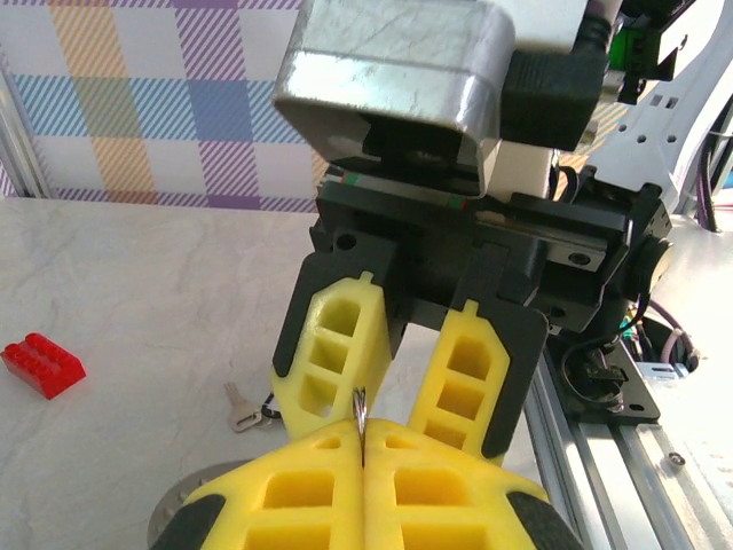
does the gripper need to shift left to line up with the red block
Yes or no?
Yes
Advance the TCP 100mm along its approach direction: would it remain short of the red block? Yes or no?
Yes
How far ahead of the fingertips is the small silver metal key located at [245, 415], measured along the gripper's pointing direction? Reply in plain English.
About 193mm.
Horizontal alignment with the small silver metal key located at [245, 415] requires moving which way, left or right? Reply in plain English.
The answer is left.
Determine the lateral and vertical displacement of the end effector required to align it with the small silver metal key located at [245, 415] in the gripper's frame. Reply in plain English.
Go 87mm left and 173mm down.
